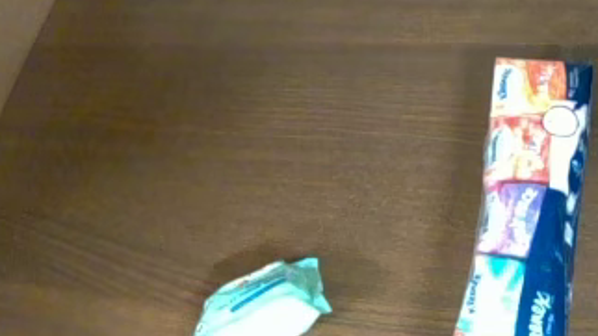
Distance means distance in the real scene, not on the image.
est. distance point column 286, row 32 to point column 318, row 130: 12.8cm
foreground pick, point column 318, row 130 vs point column 8, row 210: Point column 318, row 130
point column 273, row 56 farther than point column 517, row 2 by: 8.7cm
point column 156, row 197–point column 132, row 316 distance: 11.3cm
point column 132, row 316 camera range: 56.3cm
point column 286, row 32 z distance from camera: 63.2cm
real distance point column 517, row 2 to point column 8, row 210: 55.6cm
depth at point column 156, row 197: 60.8cm
